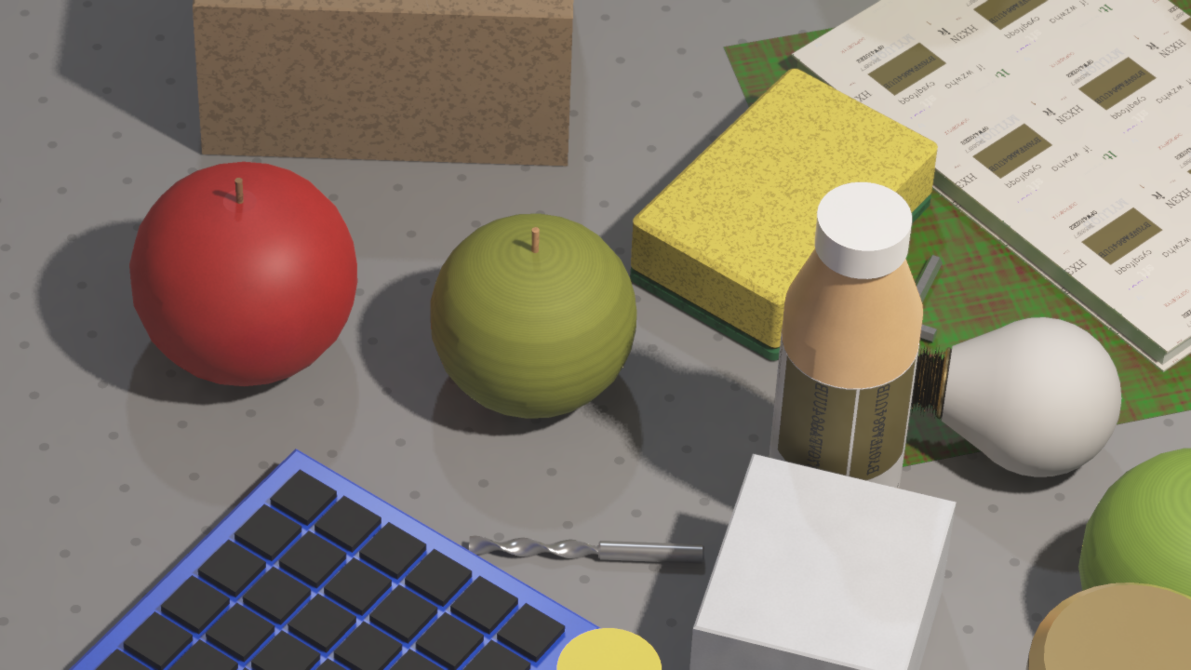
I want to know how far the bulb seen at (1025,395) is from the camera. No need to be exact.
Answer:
1.3 m
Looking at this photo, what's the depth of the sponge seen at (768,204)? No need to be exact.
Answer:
1.4 m
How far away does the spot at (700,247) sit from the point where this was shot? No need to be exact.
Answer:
1.4 m
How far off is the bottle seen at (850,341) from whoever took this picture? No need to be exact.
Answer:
1.2 m
